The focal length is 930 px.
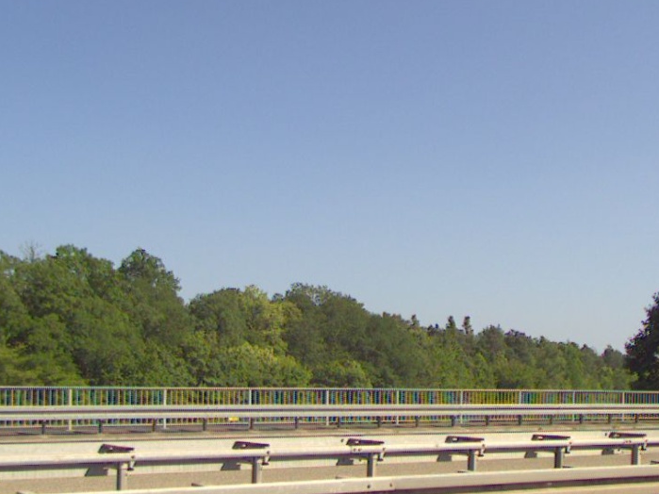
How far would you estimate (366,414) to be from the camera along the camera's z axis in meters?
26.3

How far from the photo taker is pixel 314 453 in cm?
931

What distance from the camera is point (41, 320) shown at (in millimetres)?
70971

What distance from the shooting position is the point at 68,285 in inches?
3014

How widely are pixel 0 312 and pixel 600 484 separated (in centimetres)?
7110

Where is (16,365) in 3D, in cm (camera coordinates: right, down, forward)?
(-2193, 792, 6360)

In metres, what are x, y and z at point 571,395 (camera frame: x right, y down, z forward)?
(8.09, 4.81, 31.11)

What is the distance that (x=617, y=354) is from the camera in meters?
48.2

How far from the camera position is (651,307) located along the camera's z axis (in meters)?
48.1

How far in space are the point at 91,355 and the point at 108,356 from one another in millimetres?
3988

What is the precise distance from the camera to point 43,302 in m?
74.8

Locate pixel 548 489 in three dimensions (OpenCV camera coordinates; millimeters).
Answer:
(2005, 2138, 8382)

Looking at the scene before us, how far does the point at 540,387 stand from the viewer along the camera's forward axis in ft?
99.1

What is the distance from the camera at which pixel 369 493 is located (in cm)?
736
